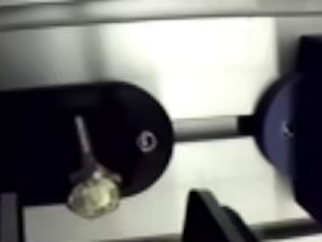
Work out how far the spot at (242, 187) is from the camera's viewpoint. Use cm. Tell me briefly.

25.1 cm or so.

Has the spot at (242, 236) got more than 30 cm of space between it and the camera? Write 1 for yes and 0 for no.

0

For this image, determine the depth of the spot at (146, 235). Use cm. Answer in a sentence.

It's roughly 24.6 cm from the lens.

